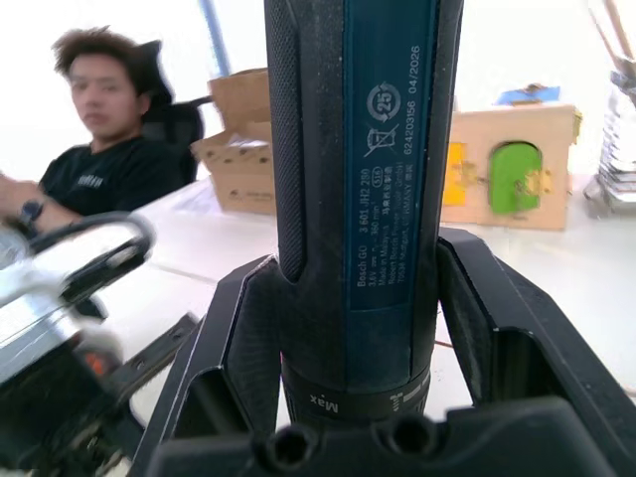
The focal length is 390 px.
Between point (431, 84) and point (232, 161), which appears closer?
point (431, 84)

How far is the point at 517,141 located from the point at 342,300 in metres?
0.379

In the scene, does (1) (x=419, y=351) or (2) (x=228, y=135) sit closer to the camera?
(1) (x=419, y=351)

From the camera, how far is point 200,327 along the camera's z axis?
7.1 centimetres

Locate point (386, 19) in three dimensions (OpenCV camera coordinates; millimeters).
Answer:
(10, -34, 60)

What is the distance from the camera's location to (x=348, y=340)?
80 mm

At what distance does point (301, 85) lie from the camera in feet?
0.217

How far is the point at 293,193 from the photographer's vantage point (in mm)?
73

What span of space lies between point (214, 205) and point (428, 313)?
58.5cm

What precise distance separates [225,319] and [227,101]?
656 mm

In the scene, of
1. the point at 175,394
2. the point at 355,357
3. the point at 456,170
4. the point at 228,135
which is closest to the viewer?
the point at 175,394

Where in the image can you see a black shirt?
(94, 169)

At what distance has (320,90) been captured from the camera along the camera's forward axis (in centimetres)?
6.4

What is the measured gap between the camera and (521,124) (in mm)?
377

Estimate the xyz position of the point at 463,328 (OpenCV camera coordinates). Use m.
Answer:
(0.026, 0.016, 0.070)

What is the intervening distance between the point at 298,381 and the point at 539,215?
40.6 centimetres

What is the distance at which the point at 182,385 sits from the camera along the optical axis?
6.0 centimetres

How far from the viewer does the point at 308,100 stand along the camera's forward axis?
6.6 cm
